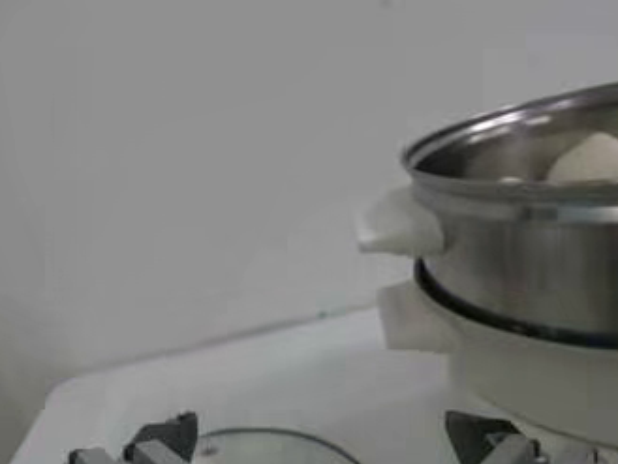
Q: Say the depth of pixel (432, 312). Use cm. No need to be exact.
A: 35
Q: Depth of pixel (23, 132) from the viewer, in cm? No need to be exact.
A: 64
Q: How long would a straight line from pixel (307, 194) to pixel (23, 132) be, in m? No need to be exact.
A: 0.31
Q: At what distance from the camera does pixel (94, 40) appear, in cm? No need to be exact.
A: 63
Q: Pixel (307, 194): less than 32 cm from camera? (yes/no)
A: No
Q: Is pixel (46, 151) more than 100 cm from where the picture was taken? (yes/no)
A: No
